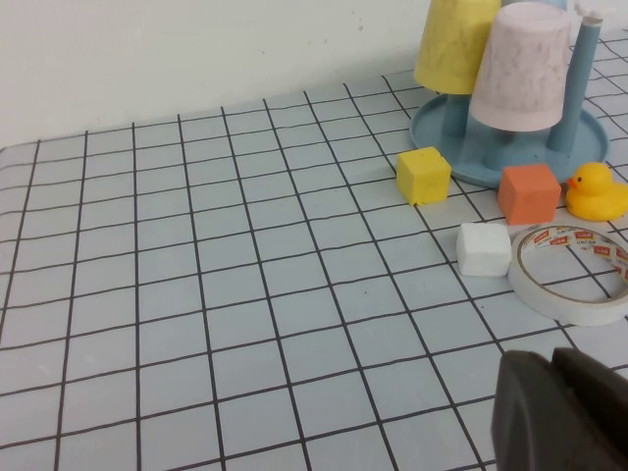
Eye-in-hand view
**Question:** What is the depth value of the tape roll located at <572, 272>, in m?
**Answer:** The depth of the tape roll located at <572, 272> is 0.454m.

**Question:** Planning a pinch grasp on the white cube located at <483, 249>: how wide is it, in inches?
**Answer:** The real width of the white cube located at <483, 249> is roughly 1.5in.

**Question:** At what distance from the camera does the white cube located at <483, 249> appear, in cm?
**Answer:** Seen from the camera, the white cube located at <483, 249> lies at a depth of 43.6cm.

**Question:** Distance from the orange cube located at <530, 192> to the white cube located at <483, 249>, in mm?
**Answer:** The estimated distance from the orange cube located at <530, 192> to the white cube located at <483, 249> is 76mm.

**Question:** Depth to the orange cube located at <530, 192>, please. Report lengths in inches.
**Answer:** The camera sees the orange cube located at <530, 192> at a depth of 18.7in.

